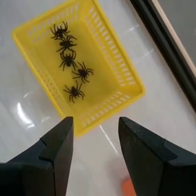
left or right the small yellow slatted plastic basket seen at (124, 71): right
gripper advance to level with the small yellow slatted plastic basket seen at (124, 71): 15 centimeters
